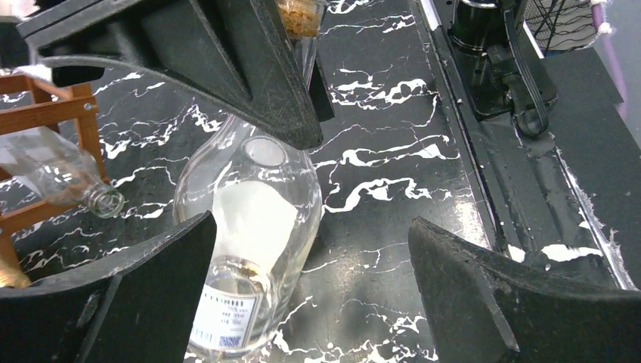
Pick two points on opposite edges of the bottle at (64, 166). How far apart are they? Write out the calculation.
Physical span ≈ 6.4 cm
Edge pixels: (43, 200), (77, 147)
Span in pixels = √((77 - 43)² + (200 - 147)²) = 63 px
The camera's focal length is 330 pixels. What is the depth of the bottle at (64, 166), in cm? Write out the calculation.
Depth = focal length · physical span / span in pixels = 330 · 6.4 / 63 = 33.5 cm
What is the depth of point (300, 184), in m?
0.197
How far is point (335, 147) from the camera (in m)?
0.344
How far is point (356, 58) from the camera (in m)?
0.380
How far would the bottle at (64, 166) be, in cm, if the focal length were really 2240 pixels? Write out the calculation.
Depth = focal length · physical span / span in pixels = 2240 · 6.4 / 63 = 227.6 cm
